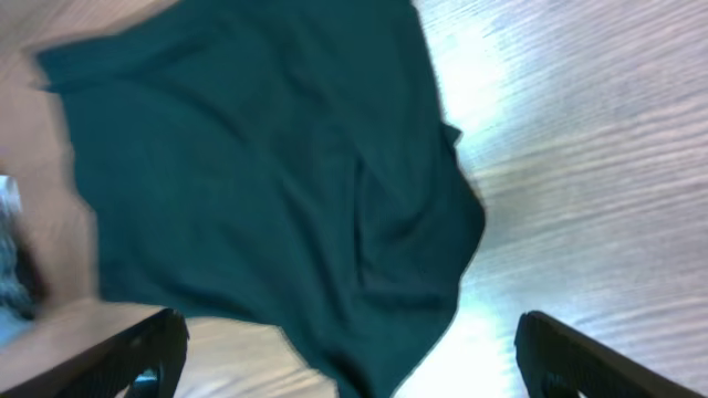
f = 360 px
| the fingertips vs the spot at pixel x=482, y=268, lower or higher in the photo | Lower |
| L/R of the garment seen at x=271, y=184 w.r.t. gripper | Left |
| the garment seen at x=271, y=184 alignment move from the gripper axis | 90 mm left / 82 mm down |
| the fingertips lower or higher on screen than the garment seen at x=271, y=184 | Lower |
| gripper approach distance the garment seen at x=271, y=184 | 298 mm |
